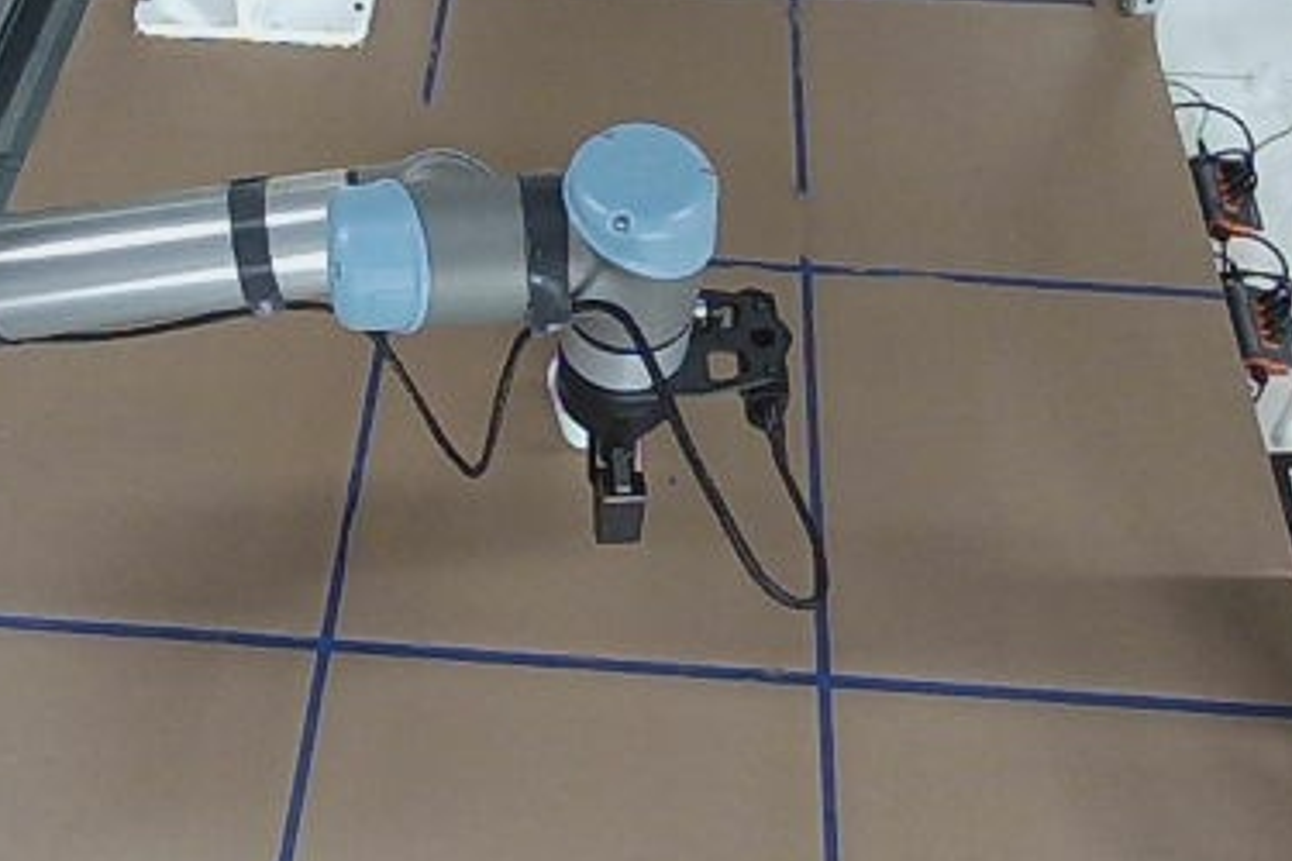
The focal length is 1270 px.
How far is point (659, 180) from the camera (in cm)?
61.0
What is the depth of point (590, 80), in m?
1.381
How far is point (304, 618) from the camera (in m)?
1.037
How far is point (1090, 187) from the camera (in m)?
1.305
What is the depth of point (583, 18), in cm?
144.1
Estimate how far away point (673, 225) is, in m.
0.598
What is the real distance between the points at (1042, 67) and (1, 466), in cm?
113.3
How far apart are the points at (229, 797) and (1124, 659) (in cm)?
71.0
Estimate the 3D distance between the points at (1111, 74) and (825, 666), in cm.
76.4
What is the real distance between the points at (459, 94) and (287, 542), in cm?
53.0
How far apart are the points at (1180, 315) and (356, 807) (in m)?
0.864
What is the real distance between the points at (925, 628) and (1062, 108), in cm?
62.0
